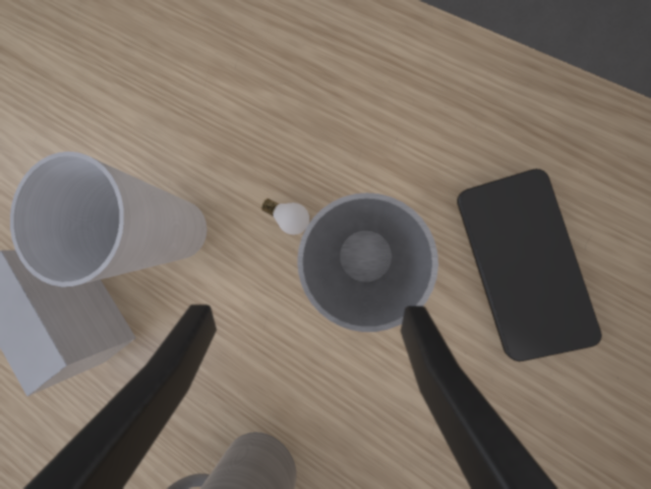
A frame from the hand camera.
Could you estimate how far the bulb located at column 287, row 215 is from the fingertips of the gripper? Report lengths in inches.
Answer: It measures 5.7 in.
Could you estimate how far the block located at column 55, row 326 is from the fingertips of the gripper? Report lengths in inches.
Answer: It measures 10.4 in.
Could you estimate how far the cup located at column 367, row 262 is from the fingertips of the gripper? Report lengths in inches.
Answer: It measures 6.0 in.
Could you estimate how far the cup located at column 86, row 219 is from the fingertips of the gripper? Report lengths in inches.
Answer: It measures 9.1 in.
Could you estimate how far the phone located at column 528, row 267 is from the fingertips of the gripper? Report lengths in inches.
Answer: It measures 8.5 in.
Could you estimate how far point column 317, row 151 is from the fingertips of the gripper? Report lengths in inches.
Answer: It measures 7.8 in.
